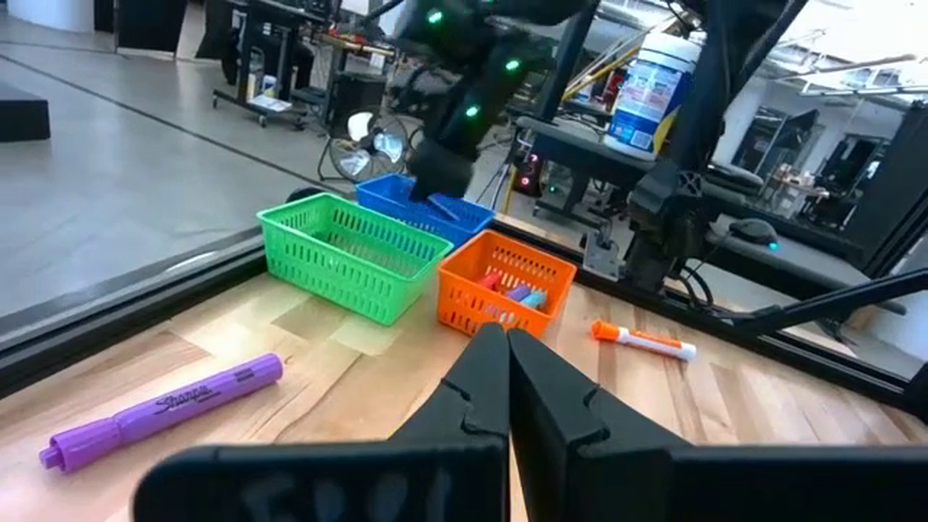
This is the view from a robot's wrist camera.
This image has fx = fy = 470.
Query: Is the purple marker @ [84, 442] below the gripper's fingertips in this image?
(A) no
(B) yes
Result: B
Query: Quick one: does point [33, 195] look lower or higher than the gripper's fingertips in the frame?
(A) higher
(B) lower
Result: A
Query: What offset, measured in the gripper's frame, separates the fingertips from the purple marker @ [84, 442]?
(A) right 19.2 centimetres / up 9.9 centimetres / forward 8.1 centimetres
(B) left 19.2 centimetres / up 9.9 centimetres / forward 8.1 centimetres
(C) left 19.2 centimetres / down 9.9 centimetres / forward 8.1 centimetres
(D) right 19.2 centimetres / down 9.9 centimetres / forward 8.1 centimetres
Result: C
